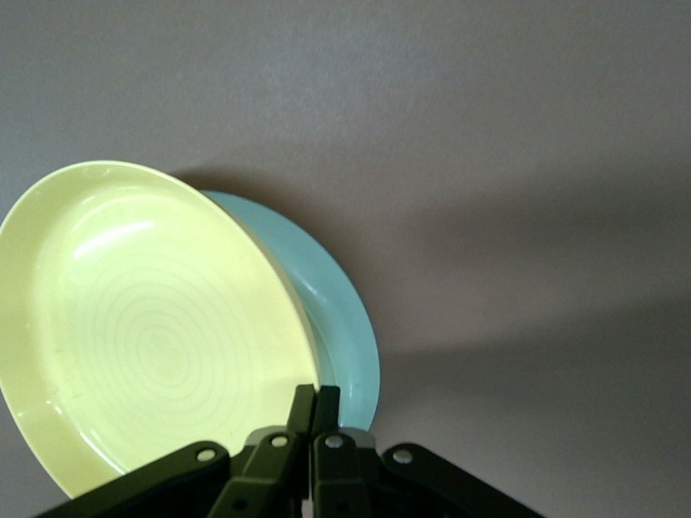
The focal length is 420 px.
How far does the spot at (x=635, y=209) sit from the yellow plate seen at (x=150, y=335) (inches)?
about 8.4 inches

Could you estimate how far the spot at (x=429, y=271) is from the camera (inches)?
about 7.3 inches

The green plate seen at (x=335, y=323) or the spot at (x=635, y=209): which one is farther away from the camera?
the green plate seen at (x=335, y=323)

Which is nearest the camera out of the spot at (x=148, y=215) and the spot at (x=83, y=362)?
the spot at (x=148, y=215)

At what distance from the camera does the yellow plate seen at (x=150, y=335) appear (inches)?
about 7.7 inches

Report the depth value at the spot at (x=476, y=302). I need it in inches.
about 7.2 inches

